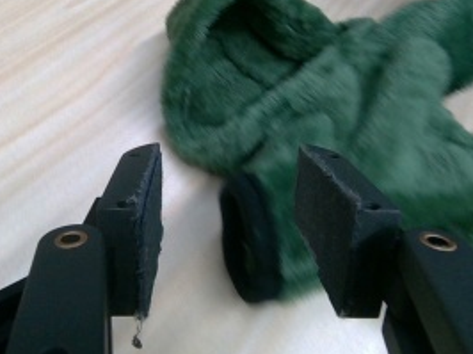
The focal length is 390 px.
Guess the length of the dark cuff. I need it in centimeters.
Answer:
At full length, the dark cuff measures close to 5.2 cm.
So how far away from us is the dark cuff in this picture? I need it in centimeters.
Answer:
In this image, the depth of the dark cuff is roughly 14.6 cm.
